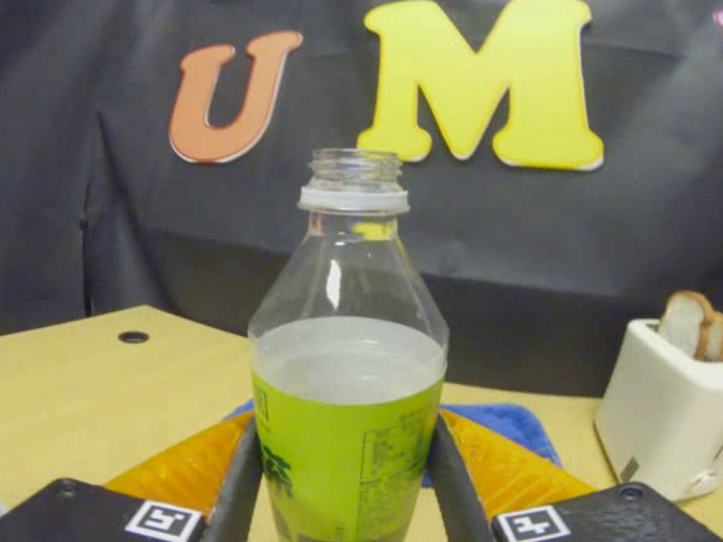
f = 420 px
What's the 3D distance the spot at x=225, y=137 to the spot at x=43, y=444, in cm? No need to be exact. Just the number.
66
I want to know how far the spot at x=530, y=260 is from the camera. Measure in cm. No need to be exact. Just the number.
49
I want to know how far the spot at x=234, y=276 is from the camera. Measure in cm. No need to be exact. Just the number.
70
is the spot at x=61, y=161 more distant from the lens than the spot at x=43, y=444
yes
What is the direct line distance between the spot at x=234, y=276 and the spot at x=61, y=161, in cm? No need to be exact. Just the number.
65
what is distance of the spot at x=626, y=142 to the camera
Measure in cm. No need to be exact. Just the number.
42
